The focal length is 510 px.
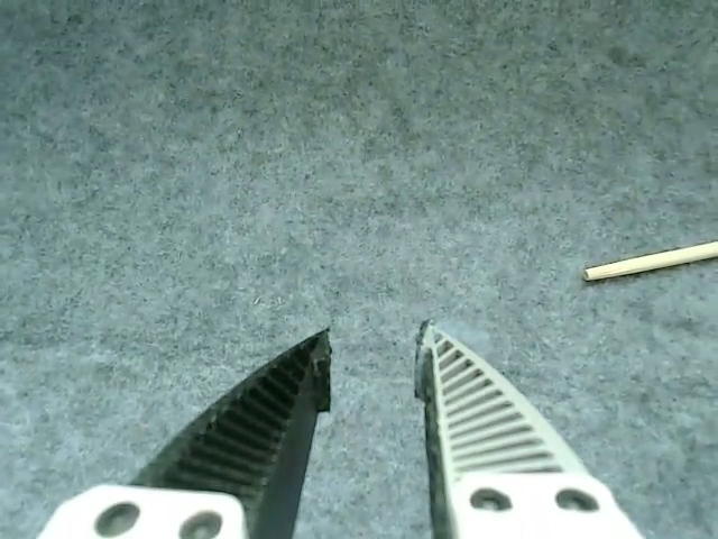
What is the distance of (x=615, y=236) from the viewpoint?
7.83 inches

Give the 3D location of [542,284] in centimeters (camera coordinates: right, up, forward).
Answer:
(7.0, -0.6, 19.4)

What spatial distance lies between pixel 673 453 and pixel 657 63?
15.8 centimetres

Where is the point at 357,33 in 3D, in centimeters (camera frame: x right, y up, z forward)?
(-0.1, 10.1, 21.8)

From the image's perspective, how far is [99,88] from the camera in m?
0.209

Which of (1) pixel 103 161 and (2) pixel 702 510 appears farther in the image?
(1) pixel 103 161

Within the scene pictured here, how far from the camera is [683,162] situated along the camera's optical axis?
207mm

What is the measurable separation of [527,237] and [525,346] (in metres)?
0.042

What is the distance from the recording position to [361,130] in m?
0.207

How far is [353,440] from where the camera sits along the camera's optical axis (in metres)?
0.178

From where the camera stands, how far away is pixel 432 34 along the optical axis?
21.8 cm

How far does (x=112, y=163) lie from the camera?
202mm

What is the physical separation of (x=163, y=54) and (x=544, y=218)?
17.1 centimetres

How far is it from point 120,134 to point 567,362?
19.5 centimetres

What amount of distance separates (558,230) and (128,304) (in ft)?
0.546

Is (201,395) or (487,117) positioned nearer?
(201,395)

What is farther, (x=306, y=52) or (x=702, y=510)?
(x=306, y=52)

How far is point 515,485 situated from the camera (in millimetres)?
77

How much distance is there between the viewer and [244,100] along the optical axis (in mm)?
209

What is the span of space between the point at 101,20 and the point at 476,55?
16.0 cm

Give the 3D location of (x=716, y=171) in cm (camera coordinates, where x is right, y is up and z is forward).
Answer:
(14.5, 4.0, 20.6)
